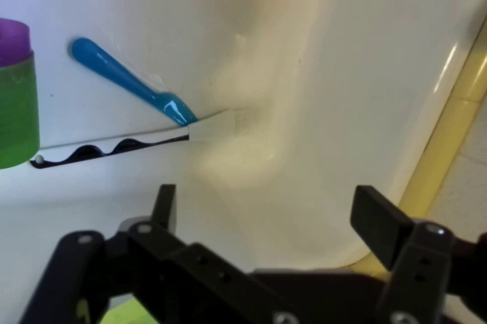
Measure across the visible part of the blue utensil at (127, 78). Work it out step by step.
Physical size: about 14.9 cm
Edges: (72, 43), (194, 121)
Size in pixels = sqrt((194 - 72)^2 + (121 - 43)^2) = 145 px
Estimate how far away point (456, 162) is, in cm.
33.1
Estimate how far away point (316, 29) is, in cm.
39.2
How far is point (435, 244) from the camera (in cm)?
10.7
